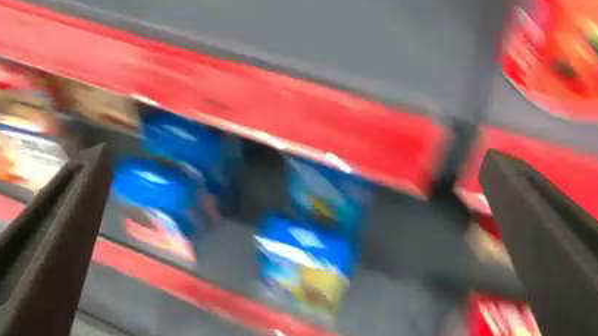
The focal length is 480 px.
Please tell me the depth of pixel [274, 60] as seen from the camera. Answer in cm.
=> 26.9
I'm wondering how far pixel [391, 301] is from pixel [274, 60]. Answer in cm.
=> 44.2
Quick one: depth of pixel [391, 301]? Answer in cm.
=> 62.2
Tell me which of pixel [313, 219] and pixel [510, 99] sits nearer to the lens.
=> pixel [510, 99]
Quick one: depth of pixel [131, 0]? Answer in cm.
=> 29.9
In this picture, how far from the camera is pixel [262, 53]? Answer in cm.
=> 27.2
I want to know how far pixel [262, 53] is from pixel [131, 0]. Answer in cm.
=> 9.9
